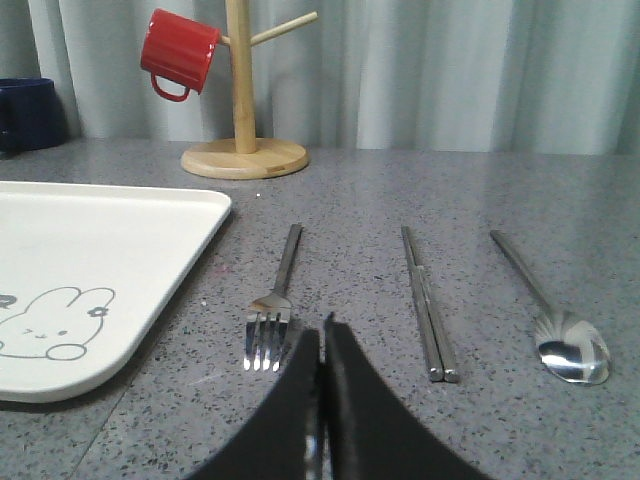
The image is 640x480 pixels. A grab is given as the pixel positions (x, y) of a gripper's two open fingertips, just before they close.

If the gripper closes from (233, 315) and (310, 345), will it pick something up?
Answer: Yes

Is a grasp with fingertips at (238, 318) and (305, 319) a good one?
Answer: Yes

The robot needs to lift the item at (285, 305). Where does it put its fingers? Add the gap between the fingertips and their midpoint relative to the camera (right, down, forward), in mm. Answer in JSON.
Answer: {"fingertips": [[230, 328], [309, 330]], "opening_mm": 45, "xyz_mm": [-26, 57, 278]}

